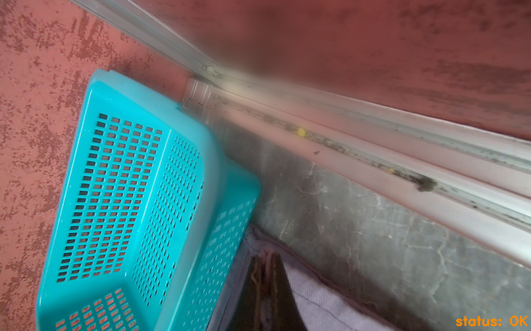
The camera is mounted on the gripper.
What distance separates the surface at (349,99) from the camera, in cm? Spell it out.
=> Twenty-one centimetres.
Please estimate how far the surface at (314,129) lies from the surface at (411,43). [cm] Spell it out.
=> Eleven centimetres.
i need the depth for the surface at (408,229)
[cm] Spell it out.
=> Thirteen centimetres.
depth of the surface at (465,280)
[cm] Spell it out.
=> Twelve centimetres.
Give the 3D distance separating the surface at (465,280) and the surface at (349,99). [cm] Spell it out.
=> Seventeen centimetres.
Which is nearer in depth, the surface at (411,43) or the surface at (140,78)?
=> The surface at (411,43).
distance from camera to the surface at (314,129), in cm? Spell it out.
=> Twenty centimetres.
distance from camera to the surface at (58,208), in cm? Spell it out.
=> Twenty-six centimetres.
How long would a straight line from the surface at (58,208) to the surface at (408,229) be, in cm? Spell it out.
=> Forty-two centimetres.
